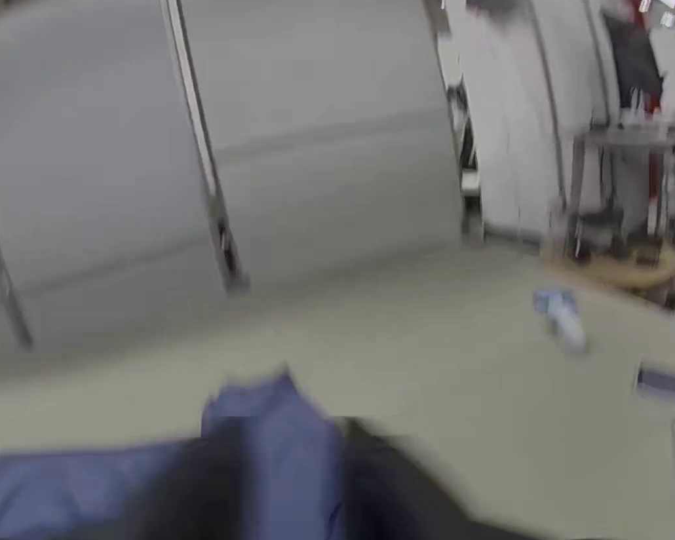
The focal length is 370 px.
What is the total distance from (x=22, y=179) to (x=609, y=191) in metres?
2.808

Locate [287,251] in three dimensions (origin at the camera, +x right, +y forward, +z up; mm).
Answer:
(-216, 1597, 81)

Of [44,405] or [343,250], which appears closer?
[44,405]

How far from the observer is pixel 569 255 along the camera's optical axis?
4.224 feet

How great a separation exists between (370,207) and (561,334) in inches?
45.77

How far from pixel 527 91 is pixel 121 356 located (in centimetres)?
242.9

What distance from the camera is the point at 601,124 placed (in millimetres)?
1372

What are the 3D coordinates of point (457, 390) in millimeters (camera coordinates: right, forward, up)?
(196, 566, -192)

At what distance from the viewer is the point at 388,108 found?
1627 millimetres

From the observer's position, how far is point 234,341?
0.888 metres

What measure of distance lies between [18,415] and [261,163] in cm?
125.7

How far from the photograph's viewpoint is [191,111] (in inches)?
52.74

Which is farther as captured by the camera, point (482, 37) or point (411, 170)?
point (482, 37)

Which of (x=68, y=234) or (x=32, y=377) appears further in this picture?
(x=68, y=234)

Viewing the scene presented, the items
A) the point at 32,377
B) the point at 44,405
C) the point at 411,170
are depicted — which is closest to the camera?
the point at 44,405

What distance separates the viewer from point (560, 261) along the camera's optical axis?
1270 mm

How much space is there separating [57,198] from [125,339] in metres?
0.732

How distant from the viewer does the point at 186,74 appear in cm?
129.8

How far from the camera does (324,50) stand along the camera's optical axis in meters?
1.467

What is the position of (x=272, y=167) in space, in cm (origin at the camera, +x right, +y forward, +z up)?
(-26.7, 150.1, 43.0)

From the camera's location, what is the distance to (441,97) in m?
1.712

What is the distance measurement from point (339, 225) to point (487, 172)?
1.442 meters

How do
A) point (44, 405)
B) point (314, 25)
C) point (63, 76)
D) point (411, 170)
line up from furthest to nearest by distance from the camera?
point (411, 170), point (314, 25), point (63, 76), point (44, 405)
